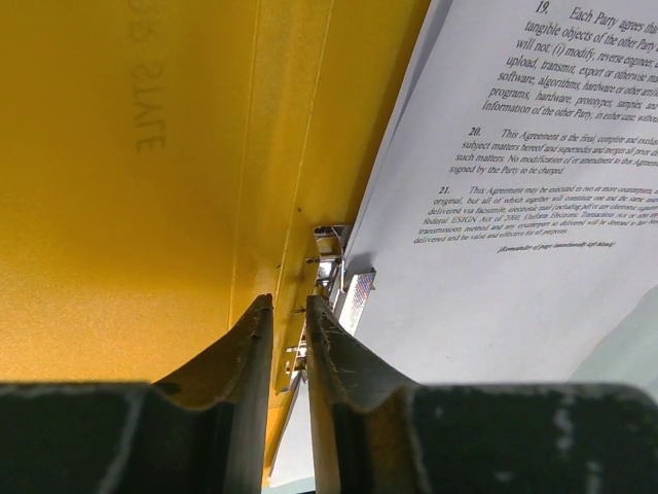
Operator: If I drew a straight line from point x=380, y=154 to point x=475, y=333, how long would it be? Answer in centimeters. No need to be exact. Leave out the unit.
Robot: 14
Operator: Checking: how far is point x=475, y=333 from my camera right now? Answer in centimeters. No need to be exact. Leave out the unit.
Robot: 23
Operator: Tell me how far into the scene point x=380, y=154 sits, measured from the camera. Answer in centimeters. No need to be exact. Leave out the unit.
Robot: 12
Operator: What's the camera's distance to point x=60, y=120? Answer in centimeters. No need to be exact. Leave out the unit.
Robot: 9
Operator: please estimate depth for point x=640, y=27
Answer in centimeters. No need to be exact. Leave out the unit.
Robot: 13
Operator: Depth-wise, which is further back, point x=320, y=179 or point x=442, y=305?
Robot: point x=442, y=305
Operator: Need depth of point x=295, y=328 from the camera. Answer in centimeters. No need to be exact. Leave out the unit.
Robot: 17
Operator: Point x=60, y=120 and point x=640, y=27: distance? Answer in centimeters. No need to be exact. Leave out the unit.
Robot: 15
